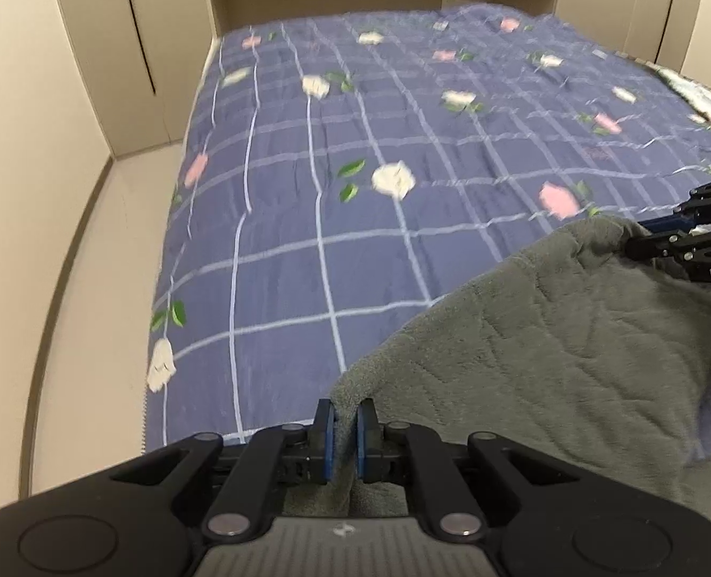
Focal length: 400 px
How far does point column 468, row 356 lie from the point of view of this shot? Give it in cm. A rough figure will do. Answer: 19 centimetres
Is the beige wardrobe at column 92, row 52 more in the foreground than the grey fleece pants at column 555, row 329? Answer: no
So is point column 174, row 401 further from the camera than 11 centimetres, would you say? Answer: yes
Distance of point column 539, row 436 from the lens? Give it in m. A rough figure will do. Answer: 0.18 metres
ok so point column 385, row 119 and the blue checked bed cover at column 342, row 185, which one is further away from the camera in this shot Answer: point column 385, row 119
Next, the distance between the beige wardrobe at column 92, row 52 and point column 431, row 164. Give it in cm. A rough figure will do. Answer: 140 centimetres
